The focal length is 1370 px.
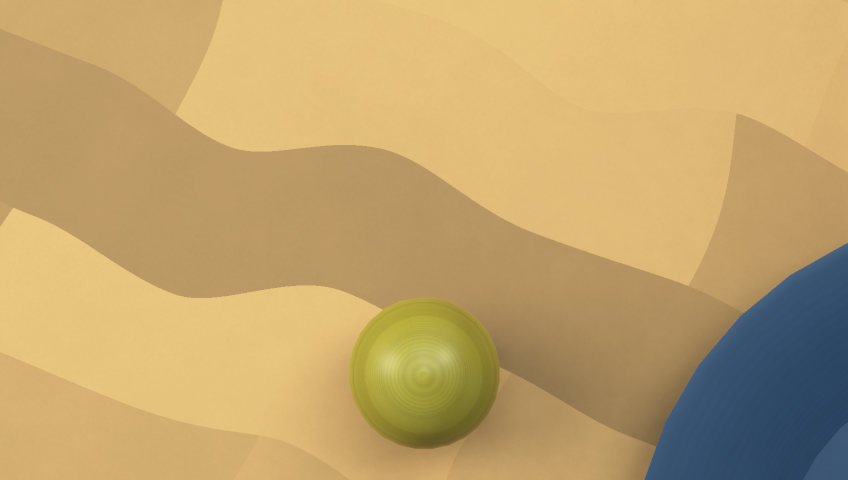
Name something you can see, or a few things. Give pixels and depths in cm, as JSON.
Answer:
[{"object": "ball", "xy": [424, 373], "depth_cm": 30.9}]

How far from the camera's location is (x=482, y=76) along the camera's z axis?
0.349 meters

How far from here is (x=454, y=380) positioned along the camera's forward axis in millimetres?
310

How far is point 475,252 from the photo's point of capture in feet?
1.137

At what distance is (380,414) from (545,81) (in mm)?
97

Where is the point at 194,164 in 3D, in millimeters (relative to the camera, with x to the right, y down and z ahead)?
(-58, -19, 349)

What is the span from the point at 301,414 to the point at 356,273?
0.038 meters

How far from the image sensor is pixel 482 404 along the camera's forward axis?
31.7 centimetres

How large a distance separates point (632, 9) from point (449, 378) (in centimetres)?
11.0

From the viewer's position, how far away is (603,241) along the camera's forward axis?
13.63 inches

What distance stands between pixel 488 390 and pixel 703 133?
89 mm

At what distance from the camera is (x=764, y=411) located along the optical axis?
1.088 ft

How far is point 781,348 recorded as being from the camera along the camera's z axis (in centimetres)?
33.1

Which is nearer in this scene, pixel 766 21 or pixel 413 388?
pixel 413 388

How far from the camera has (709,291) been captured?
34.5 cm

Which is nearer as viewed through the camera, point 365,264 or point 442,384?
point 442,384

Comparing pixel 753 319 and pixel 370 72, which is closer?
pixel 753 319

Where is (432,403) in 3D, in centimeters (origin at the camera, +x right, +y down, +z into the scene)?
(0.2, 3.7, 31.0)
